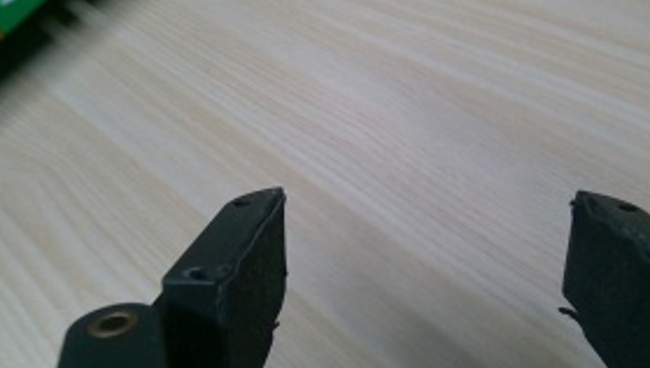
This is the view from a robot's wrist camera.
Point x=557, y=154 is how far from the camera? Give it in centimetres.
13.7 cm
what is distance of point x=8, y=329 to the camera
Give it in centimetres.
15.9 cm
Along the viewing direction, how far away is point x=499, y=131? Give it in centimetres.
14.5 cm
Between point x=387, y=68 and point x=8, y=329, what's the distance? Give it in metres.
0.140 m
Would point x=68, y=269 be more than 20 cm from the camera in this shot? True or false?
false
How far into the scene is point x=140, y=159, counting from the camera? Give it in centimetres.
17.6 cm
